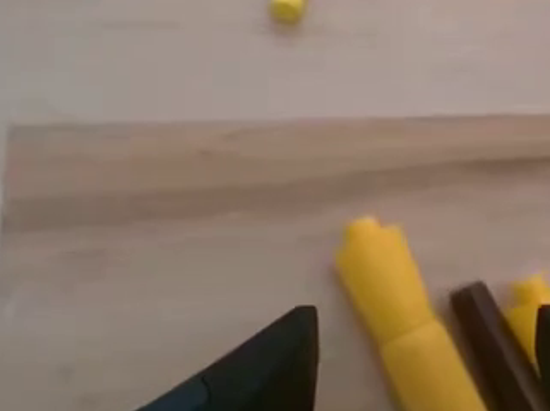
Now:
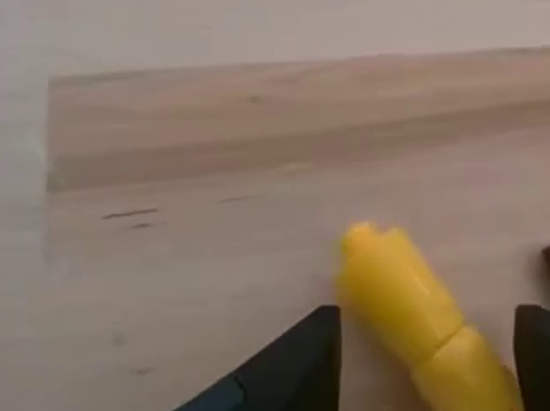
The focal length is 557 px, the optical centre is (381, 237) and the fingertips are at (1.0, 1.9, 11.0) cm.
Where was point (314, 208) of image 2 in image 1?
[254, 251]
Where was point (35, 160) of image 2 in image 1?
out of view
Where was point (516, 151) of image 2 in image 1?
[431, 207]
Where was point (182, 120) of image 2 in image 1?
[135, 169]
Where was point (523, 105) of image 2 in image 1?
[438, 166]
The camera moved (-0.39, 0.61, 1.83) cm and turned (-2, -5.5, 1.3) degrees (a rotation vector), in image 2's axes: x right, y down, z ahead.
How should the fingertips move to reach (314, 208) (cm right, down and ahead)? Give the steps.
In image 1: (254, 251)
Lens distortion: small
With the camera's turn undone = (254, 251) rotated by (2, 5.5, -1.3) degrees = (309, 234)
Shift in y = 234 - 208 = 26 px
Pixels from centre = 234 - 237 = -3 px
Depth = (focal length * move down - pixels from centre * move ahead) / shift = (557 * 0.61 - (-3) * 1.83) / 26 = (339.77 - (-5.49)) / 26 = 345.26 / 26 = 13.3 cm
Right of the camera = (x - centre x) * depth / focal length = (314 - 381) * 13.3 / 557 = -1.6 cm
Down from the camera = (y - centre y) * depth / focal length = (208 - 237) * 13.3 / 557 = -0.7 cm
Offset = (right, down, depth) - fingertips = (-1.6, -0.7, 13.3) - (1.0, 1.9, 11.0) = (-2.6, -2.6, 2.3) cm
Between the fingers? no
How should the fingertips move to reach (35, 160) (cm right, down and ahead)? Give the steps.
In image 1: out of view, so can't triangulate
Depth by eye: about 12.5 cm
Right of the camera: about -7.9 cm
Down from the camera: about -1.8 cm
Offset = (right, down, depth) - fingertips = (-7.9, -1.8, 12.5) - (1.0, 1.9, 11.0) = (-8.9, -3.7, 1.5) cm
Between the fingers? no
